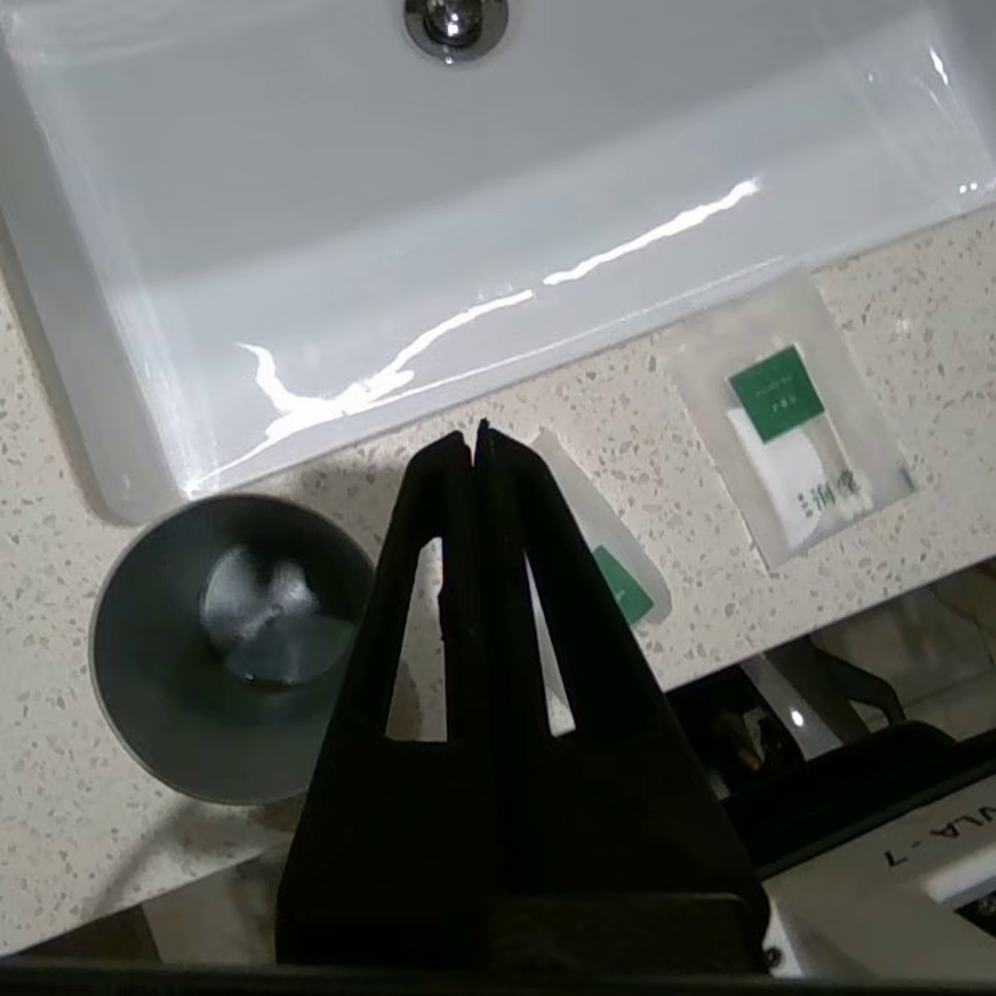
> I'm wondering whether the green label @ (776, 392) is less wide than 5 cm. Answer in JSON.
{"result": true}
